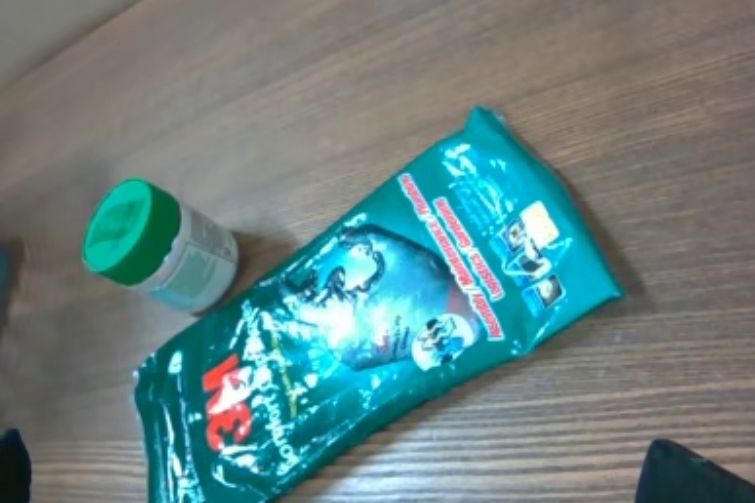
With respect to the green pouch near (453, 270), the fingertips show up on the left side of the frame.
direction to move the green pouch near (453, 270) to reach the green lid near (133, 227), left or right: left
